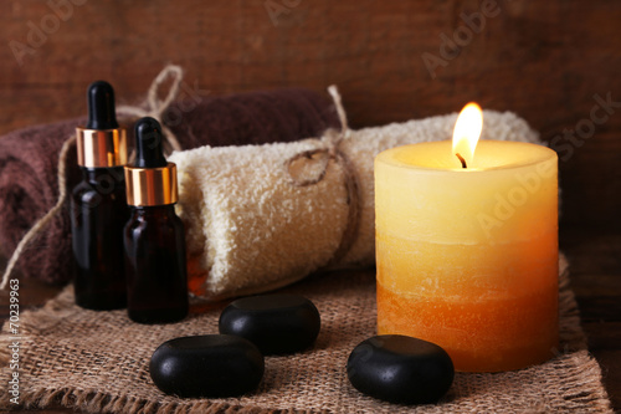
Prompt: distance from camera to the black spa stone at [206, 366]?
Response: 45.5 cm

Prompt: How far is the glass dropper bottle at [154, 234] away from the black spa stone at [206, 366]?
Response: 9.7 cm

Prompt: The dark brown glass bottle at [98, 205] further away than the lit candle at [470, 246]?
Response: yes

Prompt: Seen from the camera, which is farther off, the spot at [532, 9] or the glass dropper bottle at [154, 234]?
Response: the spot at [532, 9]

Prompt: Range to the spot at [153, 276]?
Response: 53.5 cm

Prompt: Next, the distance between the lit candle at [470, 246] and the spot at [221, 289].
Response: 13.3 cm

Prompt: How distant is the spot at [404, 257] from the dark brown glass bottle at [98, 205]?
Response: 15.5 cm

Prompt: How far back from the lens is the spot at [221, 289]?
Response: 55.3 cm

